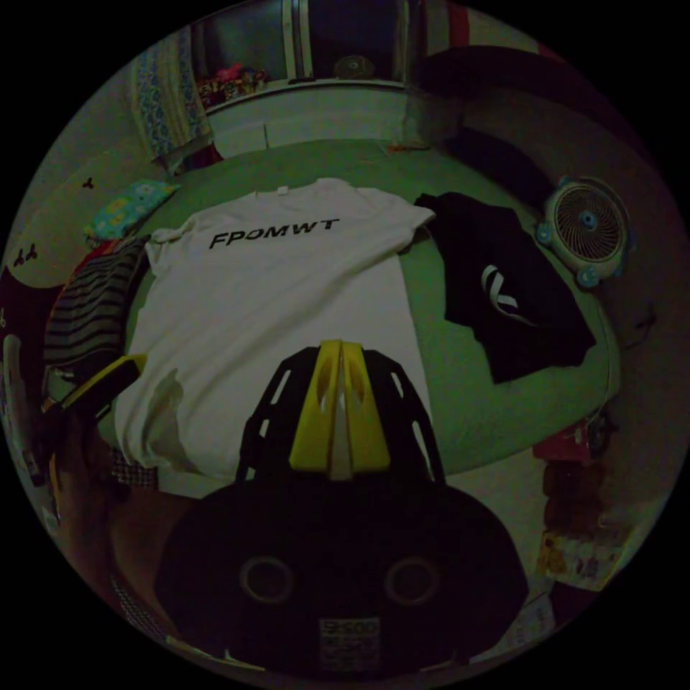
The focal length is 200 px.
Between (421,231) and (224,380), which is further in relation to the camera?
(421,231)

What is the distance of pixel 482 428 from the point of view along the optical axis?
0.792ft

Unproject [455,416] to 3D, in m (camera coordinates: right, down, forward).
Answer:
(0.147, 0.091, 0.247)

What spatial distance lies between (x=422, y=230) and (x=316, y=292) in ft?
0.917

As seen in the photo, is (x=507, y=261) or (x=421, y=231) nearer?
(x=507, y=261)

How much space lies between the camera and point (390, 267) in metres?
0.328

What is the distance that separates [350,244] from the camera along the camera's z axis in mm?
353

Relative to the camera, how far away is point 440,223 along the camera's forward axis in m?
0.340

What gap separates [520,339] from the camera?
258 millimetres

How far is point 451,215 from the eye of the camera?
1.010 ft

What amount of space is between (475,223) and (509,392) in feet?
0.961

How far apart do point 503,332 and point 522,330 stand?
0.132 ft

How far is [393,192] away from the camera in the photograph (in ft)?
1.591

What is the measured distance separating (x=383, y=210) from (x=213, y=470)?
56.1 centimetres

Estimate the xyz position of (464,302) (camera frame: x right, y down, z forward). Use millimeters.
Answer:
(191, -78, 293)

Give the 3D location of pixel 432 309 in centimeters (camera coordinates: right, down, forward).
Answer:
(13.6, -6.6, 30.5)

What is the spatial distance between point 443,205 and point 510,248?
15.9 cm

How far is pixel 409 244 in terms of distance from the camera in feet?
1.177

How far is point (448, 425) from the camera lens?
9.55 inches

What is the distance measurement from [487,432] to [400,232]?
0.358m

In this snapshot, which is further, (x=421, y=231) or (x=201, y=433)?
(x=421, y=231)
